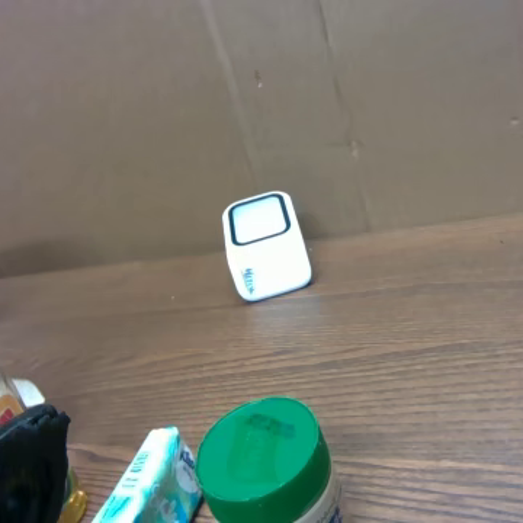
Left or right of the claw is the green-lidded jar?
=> left
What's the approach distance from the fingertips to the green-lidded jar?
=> approx. 8.6 centimetres
